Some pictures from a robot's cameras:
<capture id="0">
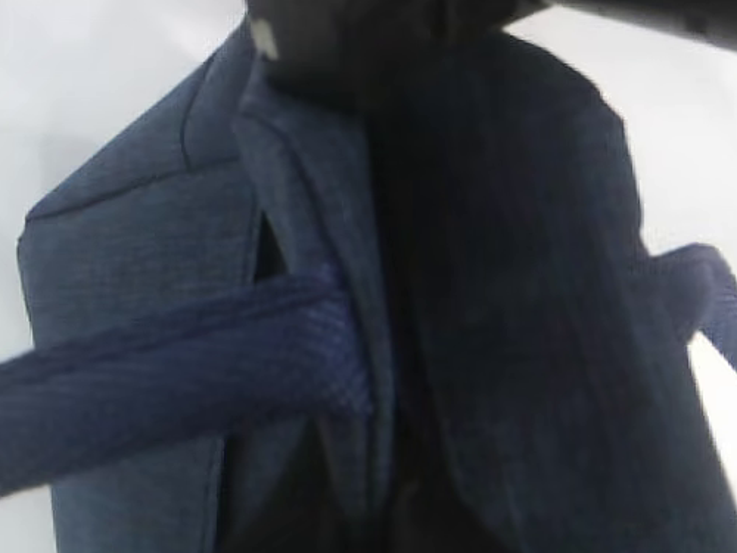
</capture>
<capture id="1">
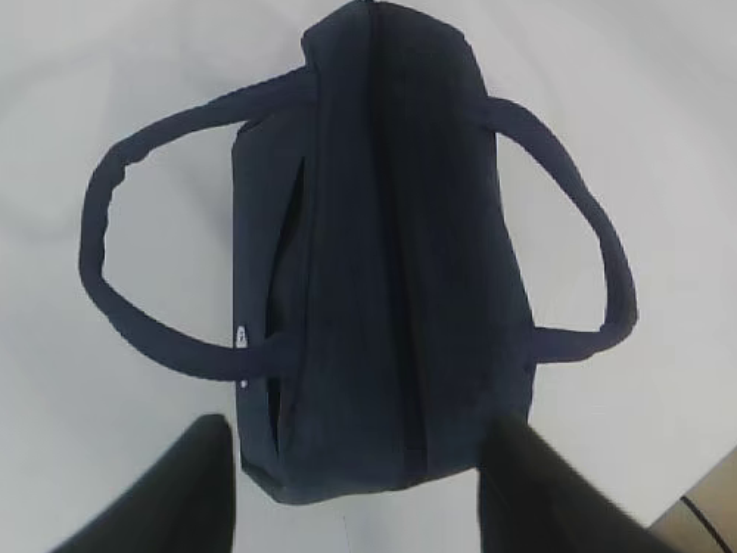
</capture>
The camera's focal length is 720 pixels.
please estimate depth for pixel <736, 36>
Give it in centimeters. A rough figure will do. 60
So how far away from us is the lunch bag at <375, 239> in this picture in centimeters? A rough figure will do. 32
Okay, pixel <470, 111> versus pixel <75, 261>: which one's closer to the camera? pixel <470, 111>
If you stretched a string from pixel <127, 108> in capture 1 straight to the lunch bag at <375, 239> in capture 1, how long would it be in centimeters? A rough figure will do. 27
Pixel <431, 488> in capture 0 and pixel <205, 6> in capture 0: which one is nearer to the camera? pixel <431, 488> in capture 0
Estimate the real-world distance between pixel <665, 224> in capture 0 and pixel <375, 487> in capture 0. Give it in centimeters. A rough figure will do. 33
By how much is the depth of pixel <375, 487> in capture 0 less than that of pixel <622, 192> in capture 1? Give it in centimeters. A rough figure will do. 46
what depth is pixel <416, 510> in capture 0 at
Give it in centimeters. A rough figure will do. 9
